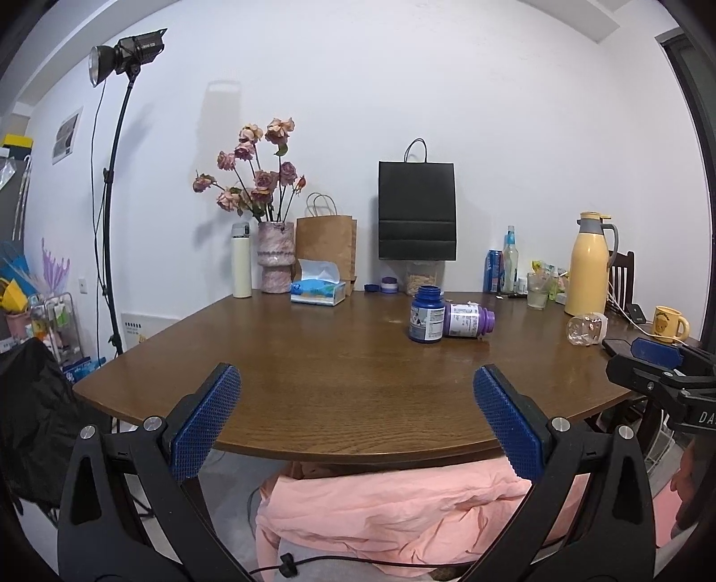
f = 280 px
### To swap the blue bottle @ (428, 308) and the yellow thermos jug @ (590, 265), which way should someone at the camera slide the blue bottle @ (428, 308), right or left? Return JSON.
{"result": "right"}

### Looking at the front of a transparency of this image, is the yellow thermos jug @ (590, 265) on the right or left of the blue bottle @ (428, 308)? Return JSON.
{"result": "right"}

